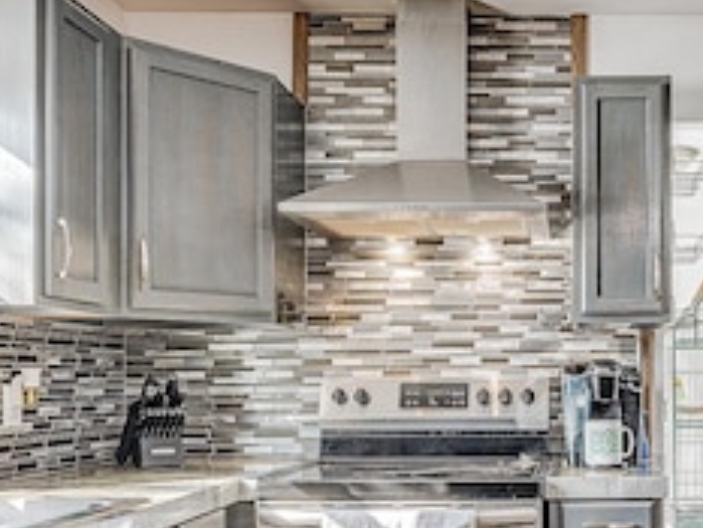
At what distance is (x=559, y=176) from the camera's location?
3.28 metres

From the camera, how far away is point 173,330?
11.3ft

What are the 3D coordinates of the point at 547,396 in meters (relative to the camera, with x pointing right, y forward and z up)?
(0.65, 3.12, -0.44)

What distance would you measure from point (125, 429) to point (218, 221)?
2.63 ft

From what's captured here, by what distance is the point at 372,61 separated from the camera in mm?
3462

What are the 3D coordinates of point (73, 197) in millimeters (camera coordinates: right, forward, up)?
(-649, 2596, 149)

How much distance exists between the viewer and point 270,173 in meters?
3.10

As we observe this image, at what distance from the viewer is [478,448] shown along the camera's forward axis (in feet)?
10.2

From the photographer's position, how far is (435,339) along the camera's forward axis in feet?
10.8

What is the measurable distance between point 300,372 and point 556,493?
43.8 inches

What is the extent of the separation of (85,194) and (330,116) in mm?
1055

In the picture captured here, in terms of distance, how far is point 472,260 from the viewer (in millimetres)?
3293

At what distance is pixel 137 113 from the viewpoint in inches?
113

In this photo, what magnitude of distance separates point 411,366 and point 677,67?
1.37 meters

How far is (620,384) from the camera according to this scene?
298 cm

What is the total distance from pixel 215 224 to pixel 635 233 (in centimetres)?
126

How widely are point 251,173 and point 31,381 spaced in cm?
85

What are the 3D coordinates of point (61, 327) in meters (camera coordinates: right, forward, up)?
(-0.83, 3.12, -0.20)
